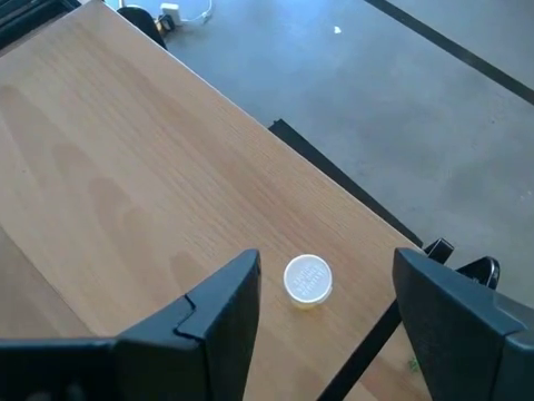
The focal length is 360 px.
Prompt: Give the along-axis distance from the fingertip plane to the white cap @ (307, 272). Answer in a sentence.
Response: Along where the gripper points, the separation between its tips and the white cap @ (307, 272) is 7.5 cm.

